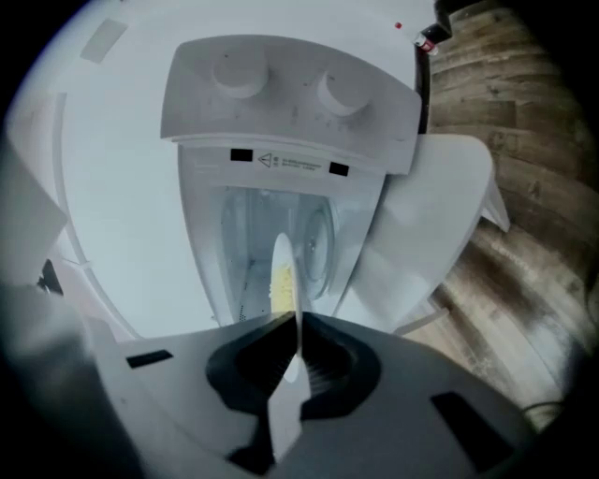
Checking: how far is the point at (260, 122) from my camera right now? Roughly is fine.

10 cm.

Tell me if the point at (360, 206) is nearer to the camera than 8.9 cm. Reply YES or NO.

NO.

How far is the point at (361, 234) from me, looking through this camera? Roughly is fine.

21 cm.

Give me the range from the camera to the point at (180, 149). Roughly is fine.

10 cm.

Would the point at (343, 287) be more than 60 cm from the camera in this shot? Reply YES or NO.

NO.

